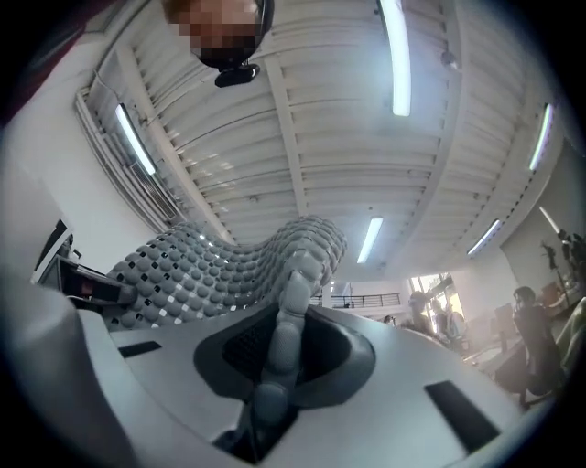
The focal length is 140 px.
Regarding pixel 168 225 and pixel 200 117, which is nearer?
pixel 200 117

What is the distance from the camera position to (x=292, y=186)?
1.84 m

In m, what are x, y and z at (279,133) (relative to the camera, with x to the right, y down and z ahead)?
(-0.111, -1.115, 1.330)

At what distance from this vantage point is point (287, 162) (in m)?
1.58

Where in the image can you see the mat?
(229,266)

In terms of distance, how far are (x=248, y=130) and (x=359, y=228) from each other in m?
2.21

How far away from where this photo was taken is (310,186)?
5.885 feet

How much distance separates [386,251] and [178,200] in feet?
14.51

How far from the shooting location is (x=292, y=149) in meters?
1.35

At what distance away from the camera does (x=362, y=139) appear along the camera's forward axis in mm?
1245

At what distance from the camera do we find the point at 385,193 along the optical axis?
5.544 ft

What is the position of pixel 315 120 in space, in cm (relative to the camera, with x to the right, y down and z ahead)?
(26.5, -118.6, 117.9)

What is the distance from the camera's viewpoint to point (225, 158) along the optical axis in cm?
159.0

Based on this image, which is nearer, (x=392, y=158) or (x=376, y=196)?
(x=392, y=158)

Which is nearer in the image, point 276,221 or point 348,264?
point 276,221

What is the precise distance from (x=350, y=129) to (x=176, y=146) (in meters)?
2.26

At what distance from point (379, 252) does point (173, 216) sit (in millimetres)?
4334

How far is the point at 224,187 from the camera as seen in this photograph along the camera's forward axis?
6.375 feet
